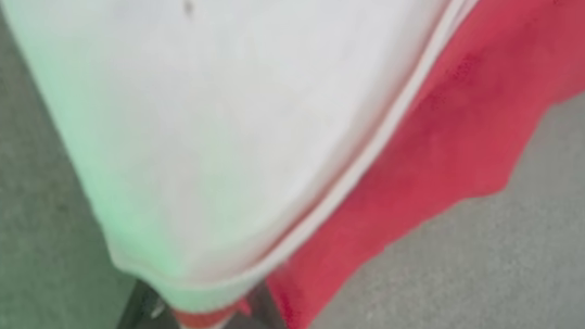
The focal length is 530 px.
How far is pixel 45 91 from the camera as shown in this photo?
0.088 metres

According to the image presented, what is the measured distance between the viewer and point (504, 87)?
137 mm

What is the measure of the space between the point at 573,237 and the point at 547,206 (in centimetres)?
2.3

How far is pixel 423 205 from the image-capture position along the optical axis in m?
0.131

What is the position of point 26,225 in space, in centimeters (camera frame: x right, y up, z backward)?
(-4.9, -1.1, -9.3)

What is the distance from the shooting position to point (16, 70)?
0.291 ft

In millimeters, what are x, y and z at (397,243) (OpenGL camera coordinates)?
(28, -21, -148)

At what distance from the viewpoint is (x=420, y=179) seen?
0.418ft

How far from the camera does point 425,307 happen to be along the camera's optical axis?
0.522ft

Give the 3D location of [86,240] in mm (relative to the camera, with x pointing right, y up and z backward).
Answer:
(-40, -15, -99)

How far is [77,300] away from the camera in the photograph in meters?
0.100

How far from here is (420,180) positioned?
127 millimetres

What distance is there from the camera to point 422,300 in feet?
0.519
